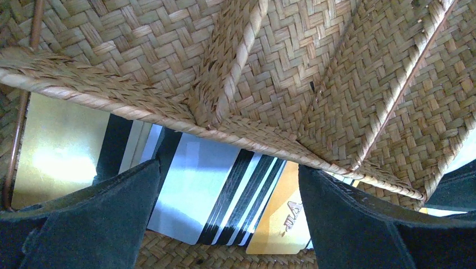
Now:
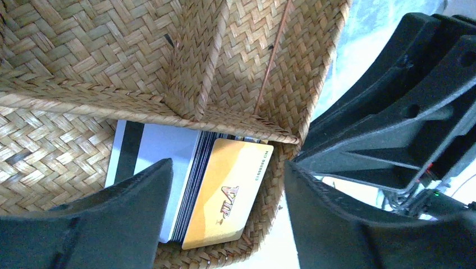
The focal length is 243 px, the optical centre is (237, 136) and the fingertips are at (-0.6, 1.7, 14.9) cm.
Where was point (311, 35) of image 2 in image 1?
[446, 93]
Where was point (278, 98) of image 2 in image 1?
[395, 148]
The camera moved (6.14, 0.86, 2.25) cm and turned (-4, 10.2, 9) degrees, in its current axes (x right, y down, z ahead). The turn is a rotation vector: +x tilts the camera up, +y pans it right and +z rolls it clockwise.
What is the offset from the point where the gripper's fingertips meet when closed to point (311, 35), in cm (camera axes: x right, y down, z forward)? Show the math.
In image 1: (446, 93)
Lens distortion: small
Corrected for the turn = (446, 93) rotated by (4, -10.2, -9) degrees = (374, 56)
Shift in x = 374 - 311 = 63 px
Pixels from centre = 374 - 237 = 137 px
Depth = (focal length * move right - pixels from centre * move ahead) / shift = (243 * 6.14 - 137 * 2.25) / 63 = (1492.02 - 308.25) / 63 = 1183.77 / 63 = 18.8 cm
Right of the camera = (x - centre x) * depth / focal length = (311 - 237) * 18.8 / 243 = 5.7 cm
Down from the camera = (y - centre y) * depth / focal length = (35 - 136) * 18.8 / 243 = -7.8 cm
Offset = (right, down, depth) - fingertips = (5.7, -7.8, 18.8) - (-0.6, 1.7, 14.9) = (6.3, -9.5, 3.9) cm
If I closed now, would that point be between the fingertips? no
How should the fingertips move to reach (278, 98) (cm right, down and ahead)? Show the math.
In image 1: (395, 148)
Lens distortion: small
Corrected for the turn = (395, 148) rotated by (4, -10.2, -9) degrees = (338, 111)
Shift in x = 338 - 278 = 60 px
Pixels from centre = 338 - 237 = 101 px
Depth = (focal length * move right - pixels from centre * move ahead) / shift = (243 * 6.14 - 101 * 2.25) / 60 = (1492.02 - 227.25) / 60 = 1264.77 / 60 = 21.1 cm
Right of the camera = (x - centre x) * depth / focal length = (278 - 237) * 21.1 / 243 = 3.6 cm
Down from the camera = (y - centre y) * depth / focal length = (98 - 136) * 21.1 / 243 = -3.3 cm
Offset = (right, down, depth) - fingertips = (3.6, -3.3, 21.1) - (-0.6, 1.7, 14.9) = (4.2, -5.0, 6.2) cm
If I closed now, would that point be between the fingertips? no
